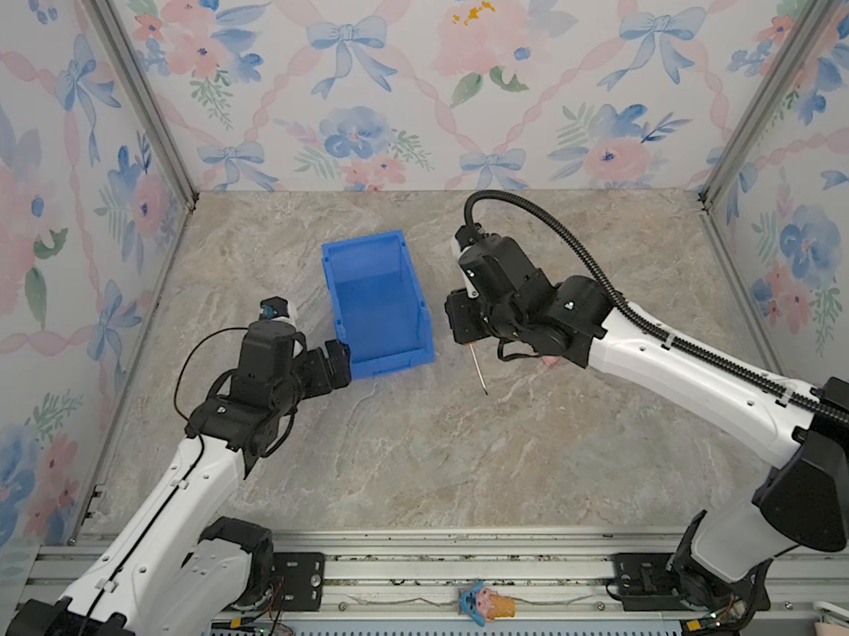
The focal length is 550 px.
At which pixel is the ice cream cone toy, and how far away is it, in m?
(484, 605), 0.710 m
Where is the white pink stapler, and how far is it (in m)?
(833, 622), 0.711 m
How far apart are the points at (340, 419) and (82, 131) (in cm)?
63.3
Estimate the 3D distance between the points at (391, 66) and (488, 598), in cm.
86.9
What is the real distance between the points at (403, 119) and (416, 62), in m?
0.132
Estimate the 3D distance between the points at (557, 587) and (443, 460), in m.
0.231
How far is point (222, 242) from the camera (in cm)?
114.6
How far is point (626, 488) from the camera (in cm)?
83.8
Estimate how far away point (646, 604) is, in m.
0.733
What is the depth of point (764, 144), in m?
1.088
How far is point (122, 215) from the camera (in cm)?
101.3
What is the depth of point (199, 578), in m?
0.577
